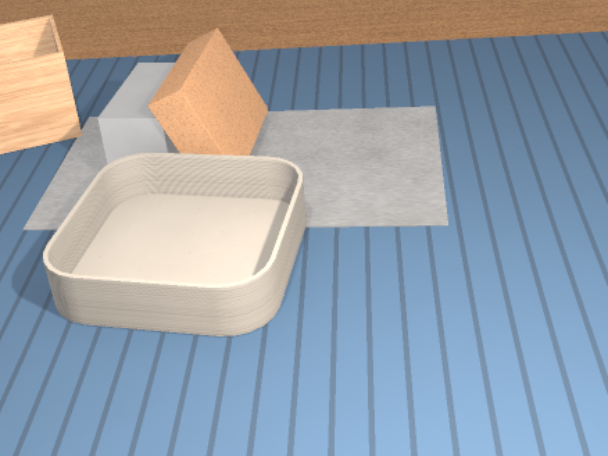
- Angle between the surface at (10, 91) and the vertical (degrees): 0 degrees
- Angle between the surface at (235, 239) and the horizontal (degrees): 0 degrees
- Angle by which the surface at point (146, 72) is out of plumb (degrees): 90 degrees
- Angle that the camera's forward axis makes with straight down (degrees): 55 degrees
